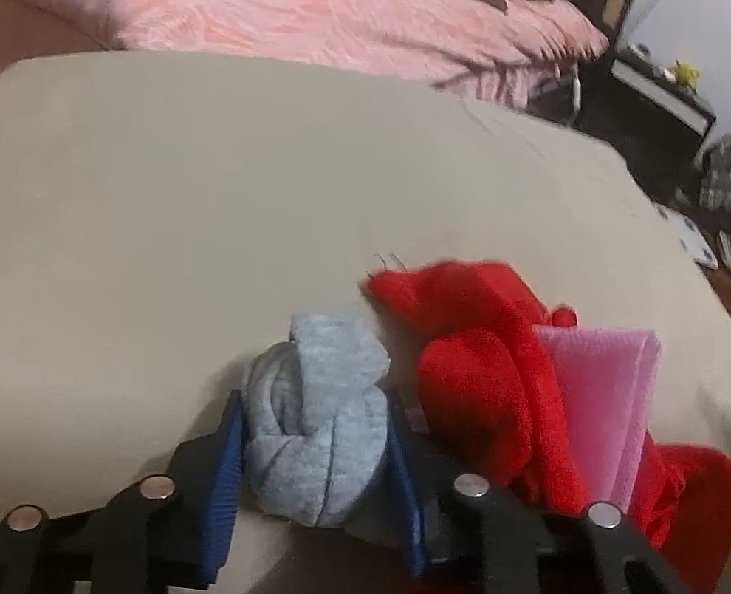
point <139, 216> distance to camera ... 7.0in
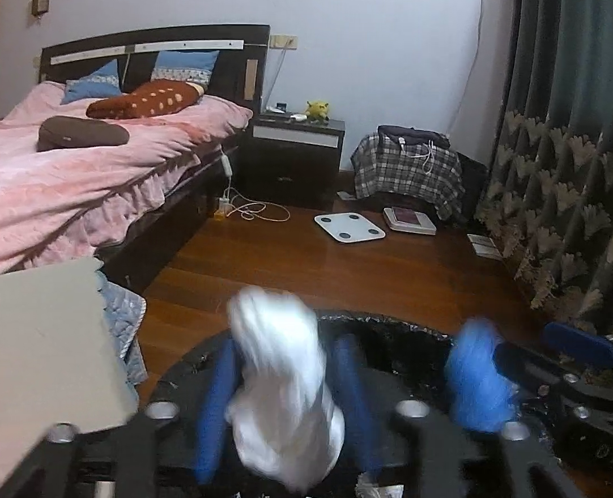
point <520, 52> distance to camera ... 53.4in
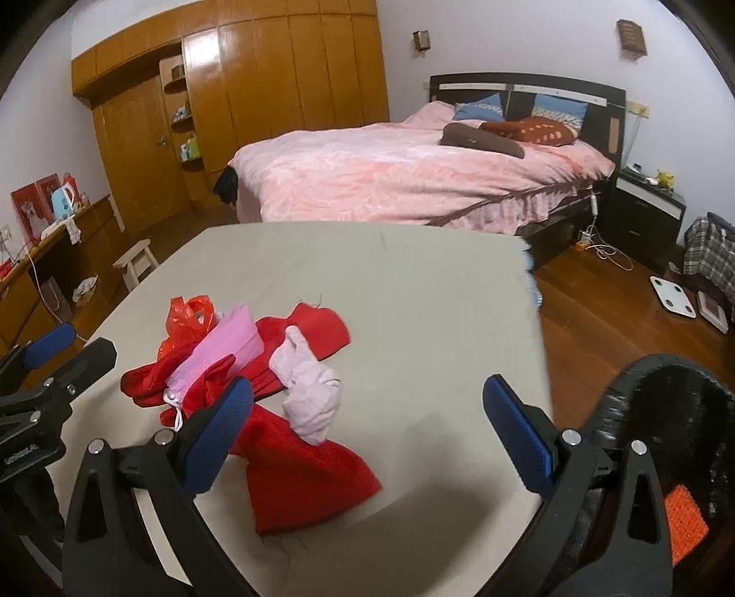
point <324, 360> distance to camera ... 8.6in
